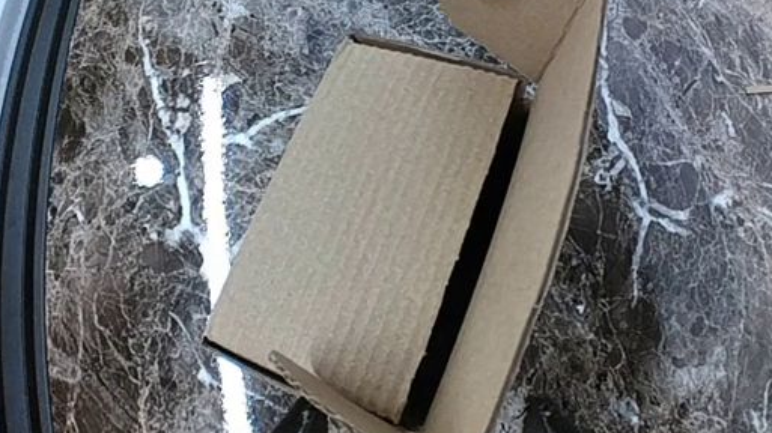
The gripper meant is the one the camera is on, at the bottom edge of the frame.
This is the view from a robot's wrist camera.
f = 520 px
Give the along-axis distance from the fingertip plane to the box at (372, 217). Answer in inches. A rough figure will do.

2

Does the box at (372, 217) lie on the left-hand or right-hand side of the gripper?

left

